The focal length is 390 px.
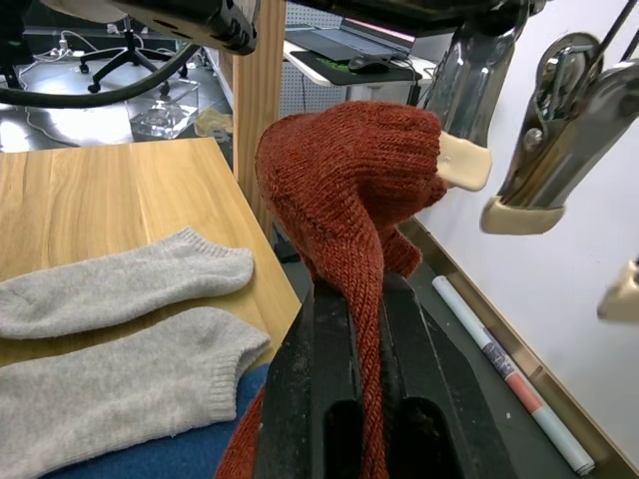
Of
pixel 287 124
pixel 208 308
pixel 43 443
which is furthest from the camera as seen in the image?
pixel 208 308

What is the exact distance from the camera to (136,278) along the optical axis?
30.7 cm

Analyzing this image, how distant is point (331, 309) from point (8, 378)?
259 mm

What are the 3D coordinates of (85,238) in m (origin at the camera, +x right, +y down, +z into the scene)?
(-0.215, 0.001, 0.353)

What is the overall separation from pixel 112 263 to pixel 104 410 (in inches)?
5.15

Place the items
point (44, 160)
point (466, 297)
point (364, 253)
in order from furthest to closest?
point (466, 297) → point (44, 160) → point (364, 253)

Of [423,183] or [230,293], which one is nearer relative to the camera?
[423,183]

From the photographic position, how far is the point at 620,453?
81.2 cm

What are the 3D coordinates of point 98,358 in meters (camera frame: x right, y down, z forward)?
(-0.147, 0.080, 0.254)

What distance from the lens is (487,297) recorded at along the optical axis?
115.0cm

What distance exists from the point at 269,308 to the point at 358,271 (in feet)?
0.812

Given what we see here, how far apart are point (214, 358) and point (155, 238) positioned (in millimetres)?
157

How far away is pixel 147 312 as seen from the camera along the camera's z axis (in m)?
0.289

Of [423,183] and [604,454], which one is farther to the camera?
[604,454]

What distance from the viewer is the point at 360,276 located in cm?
7.3

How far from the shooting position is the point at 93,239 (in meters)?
0.353

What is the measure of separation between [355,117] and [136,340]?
0.814ft

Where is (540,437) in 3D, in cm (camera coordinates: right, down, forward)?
(52.0, 47.4, 91.0)

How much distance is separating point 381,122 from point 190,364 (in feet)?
0.741

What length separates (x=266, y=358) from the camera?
0.272 metres

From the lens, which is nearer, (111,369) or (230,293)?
(111,369)

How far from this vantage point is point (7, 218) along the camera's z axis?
362mm

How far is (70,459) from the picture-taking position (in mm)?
204
